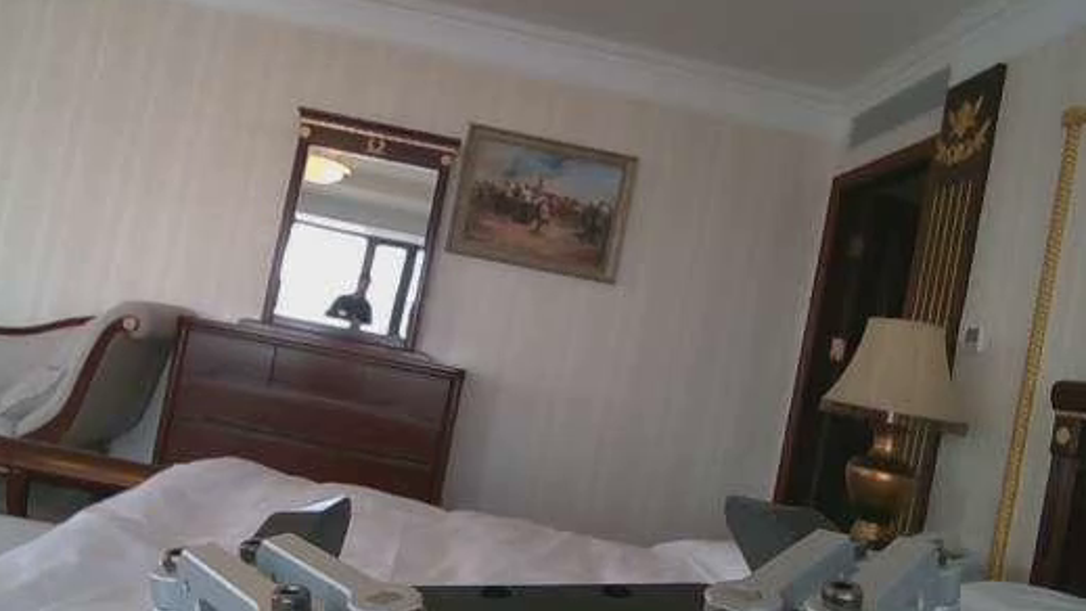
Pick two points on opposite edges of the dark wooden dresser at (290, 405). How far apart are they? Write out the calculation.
Physical size ≈ 109.8 cm
Edges: (167, 387), (453, 430)
Size in pixels = √((453 − 167)² + (430 − 387)²) = 289 px
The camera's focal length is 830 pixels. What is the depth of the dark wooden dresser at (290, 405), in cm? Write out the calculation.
Distance from the camera = focal length × physical size / size in pixels = 830 × 109.8 / 289 = 315.3 cm
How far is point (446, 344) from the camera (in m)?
3.649
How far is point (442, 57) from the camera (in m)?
3.663
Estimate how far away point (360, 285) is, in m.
3.602
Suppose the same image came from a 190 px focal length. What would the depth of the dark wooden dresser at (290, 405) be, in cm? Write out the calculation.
Distance from the camera = focal length × physical size / size in pixels = 190 × 109.8 / 289 = 72.2 cm
